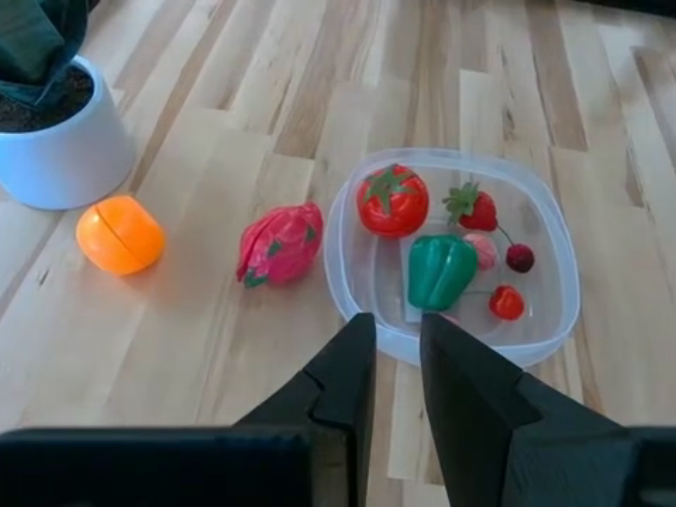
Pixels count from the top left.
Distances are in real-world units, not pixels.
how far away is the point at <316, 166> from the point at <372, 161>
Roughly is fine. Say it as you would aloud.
three inches
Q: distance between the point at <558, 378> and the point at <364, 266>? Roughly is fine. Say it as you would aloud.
six inches
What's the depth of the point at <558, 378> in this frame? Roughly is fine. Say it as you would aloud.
twelve inches
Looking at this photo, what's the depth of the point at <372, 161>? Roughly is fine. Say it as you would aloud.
fourteen inches
